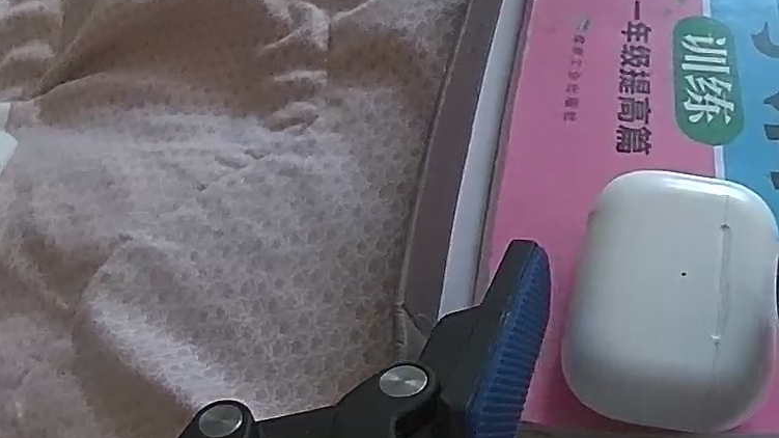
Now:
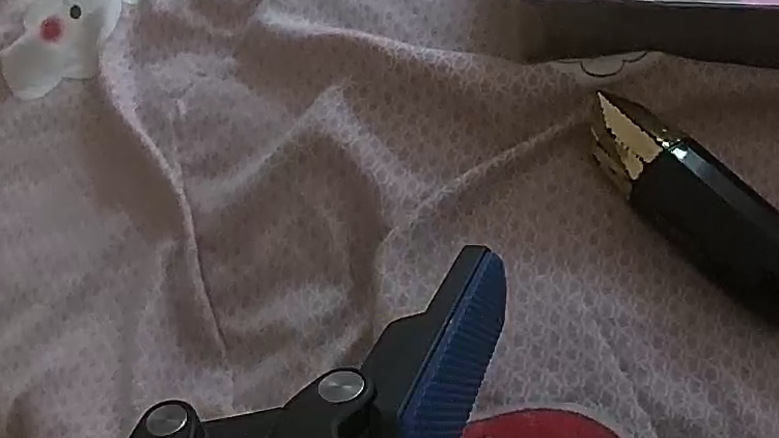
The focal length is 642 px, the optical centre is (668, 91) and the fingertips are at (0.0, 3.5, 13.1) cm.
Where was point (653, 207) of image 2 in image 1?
out of view
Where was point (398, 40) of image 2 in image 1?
[256, 383]
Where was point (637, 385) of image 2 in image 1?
out of view
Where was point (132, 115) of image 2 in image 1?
out of view
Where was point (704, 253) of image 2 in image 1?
out of view
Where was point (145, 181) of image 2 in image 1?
out of view
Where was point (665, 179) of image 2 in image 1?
out of view
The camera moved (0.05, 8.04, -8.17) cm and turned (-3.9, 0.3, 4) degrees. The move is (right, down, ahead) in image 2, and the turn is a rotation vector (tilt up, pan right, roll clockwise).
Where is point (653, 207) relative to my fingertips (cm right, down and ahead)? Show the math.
Match in image 1: out of view, so can't triangulate
Depth ≈ 16.8 cm
Right of the camera = (x - centre x) * depth / focal length = (653 - 668) * 16.8 / 642 = -0.4 cm
Down from the camera = (y - centre y) * depth / focal length = (207 - 91) * 16.8 / 642 = 3.0 cm
Offset = (right, down, depth) - fingertips = (-0.4, 3.0, 16.8) - (0.0, 3.5, 13.1) = (-0.4, -0.5, 3.7) cm
Between the fingers? no
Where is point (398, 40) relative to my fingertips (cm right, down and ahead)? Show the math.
Match in image 1: (256, 383)
Lens distortion: too large to triangulate
Depth ≈ 18.2 cm
Right of the camera ≈ -8.2 cm
Down from the camera ≈ -1.5 cm
Offset = (right, down, depth) - fingertips = (-8.2, -1.5, 18.2) - (0.0, 3.5, 13.1) = (-8.2, -5.0, 5.1) cm
Between the fingers? no
